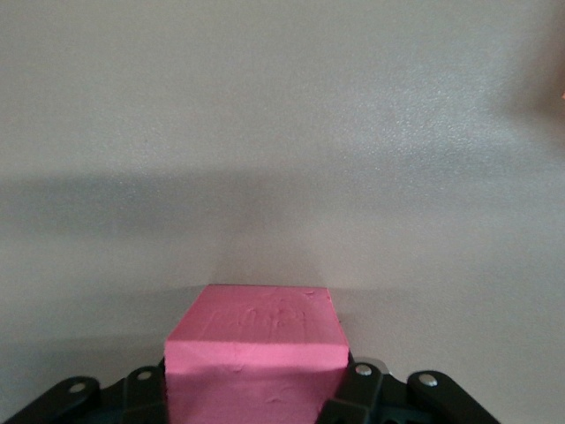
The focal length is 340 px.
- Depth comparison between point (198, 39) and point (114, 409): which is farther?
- Point (198, 39) is further.
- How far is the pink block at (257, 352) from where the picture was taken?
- Close to 107 millimeters.
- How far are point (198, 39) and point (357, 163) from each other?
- About 92 millimeters apart.
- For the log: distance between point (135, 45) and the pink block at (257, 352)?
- The distance is about 142 millimeters.
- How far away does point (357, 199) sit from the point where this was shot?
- I'd say 161 millimeters.
